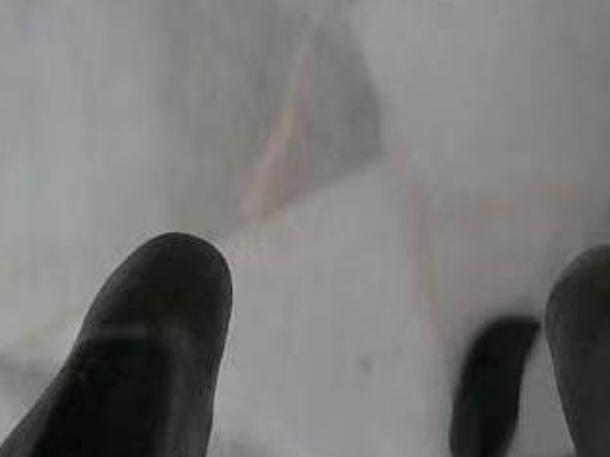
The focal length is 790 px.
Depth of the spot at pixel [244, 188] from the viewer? 60.7 cm.
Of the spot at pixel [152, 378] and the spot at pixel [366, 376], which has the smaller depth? The spot at pixel [152, 378].
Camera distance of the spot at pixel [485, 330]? 56.8 cm.
